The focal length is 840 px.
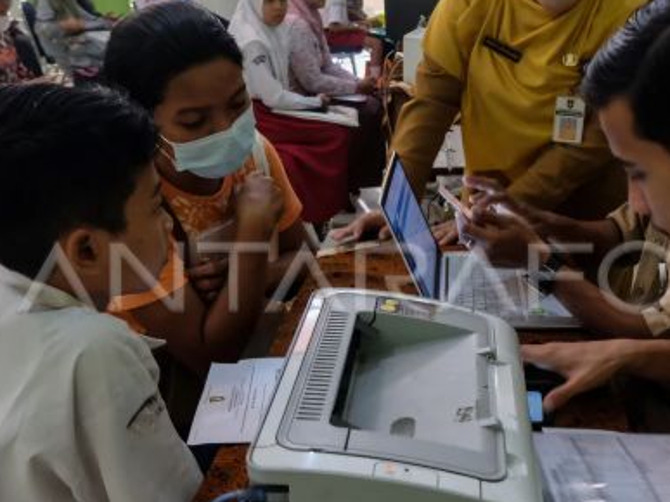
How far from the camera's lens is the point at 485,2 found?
1.76 m

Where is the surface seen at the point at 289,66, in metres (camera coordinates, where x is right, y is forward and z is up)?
(-0.21, 4.28, 0.92)

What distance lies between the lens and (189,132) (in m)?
1.49

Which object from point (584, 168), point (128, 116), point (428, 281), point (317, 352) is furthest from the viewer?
point (584, 168)

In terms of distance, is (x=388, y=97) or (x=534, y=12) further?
(x=388, y=97)

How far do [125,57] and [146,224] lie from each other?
0.51m

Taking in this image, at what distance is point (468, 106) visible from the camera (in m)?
1.84

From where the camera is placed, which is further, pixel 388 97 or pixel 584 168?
pixel 388 97

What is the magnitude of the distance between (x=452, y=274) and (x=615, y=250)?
0.32 m

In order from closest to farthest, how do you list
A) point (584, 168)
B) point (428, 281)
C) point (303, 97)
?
point (428, 281) → point (584, 168) → point (303, 97)

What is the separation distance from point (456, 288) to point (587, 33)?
0.64 metres

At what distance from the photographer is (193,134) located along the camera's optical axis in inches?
58.8

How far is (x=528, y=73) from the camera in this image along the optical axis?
5.66ft

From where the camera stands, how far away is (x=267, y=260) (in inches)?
60.8

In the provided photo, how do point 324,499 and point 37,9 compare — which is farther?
point 37,9

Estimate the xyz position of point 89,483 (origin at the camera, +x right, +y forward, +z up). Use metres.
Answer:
(-0.25, 0.91, -0.24)

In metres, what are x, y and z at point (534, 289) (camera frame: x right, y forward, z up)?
(0.34, 1.41, -0.07)

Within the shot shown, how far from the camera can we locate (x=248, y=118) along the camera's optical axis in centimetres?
156

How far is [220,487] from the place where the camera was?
95cm

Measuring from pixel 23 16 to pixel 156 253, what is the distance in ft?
23.6

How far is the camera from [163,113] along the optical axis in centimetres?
147

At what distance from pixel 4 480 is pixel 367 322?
40 centimetres

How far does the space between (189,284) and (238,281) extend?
0.08m
